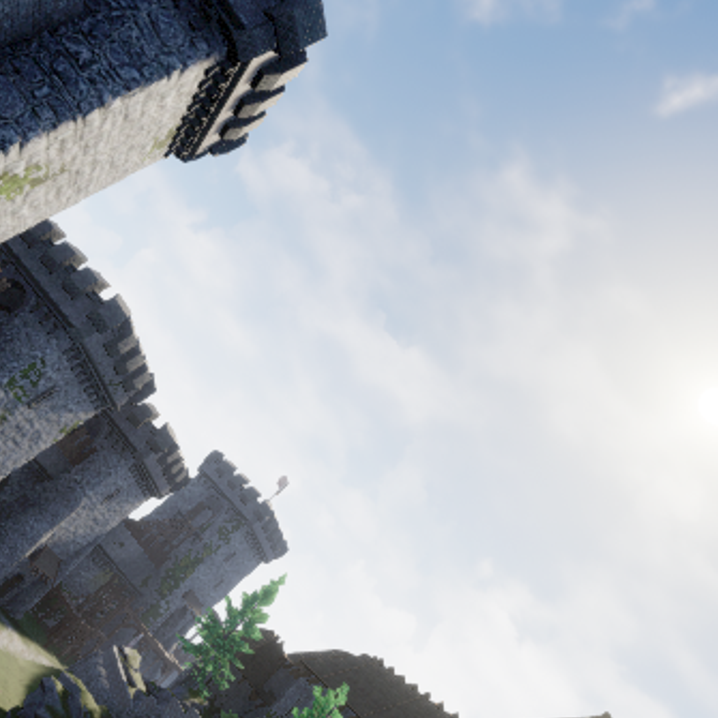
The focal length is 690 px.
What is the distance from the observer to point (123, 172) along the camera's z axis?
88.3 feet

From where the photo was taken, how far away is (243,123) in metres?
27.2

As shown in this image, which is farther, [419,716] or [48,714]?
[48,714]

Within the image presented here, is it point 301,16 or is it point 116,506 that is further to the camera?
point 116,506

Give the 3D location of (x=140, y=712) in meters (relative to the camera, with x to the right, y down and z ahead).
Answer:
(-12.80, 20.30, 45.67)

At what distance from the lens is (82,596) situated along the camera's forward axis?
229 feet

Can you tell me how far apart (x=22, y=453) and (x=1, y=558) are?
487 inches

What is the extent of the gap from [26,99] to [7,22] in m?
1.98

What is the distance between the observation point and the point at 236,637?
50239 mm

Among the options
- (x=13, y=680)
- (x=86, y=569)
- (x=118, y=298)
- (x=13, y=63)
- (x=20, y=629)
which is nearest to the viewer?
(x=13, y=63)

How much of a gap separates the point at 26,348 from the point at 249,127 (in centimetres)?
2113

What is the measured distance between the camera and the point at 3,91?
692 inches

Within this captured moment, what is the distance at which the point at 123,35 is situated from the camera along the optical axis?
741 inches

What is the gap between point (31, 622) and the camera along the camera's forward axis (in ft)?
214

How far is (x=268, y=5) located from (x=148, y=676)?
82.1m

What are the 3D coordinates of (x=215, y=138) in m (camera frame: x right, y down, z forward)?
(-6.09, -9.66, 28.54)

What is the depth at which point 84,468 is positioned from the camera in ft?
191

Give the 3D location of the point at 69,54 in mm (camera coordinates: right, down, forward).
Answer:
(-7964, -8532, 18245)

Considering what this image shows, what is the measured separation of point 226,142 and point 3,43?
42.5 ft

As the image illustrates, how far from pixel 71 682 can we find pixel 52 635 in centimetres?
2399

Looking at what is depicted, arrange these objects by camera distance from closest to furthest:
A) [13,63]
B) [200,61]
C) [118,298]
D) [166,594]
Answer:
[13,63] → [200,61] → [118,298] → [166,594]

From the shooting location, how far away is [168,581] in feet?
267

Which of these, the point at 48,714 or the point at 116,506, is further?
the point at 116,506
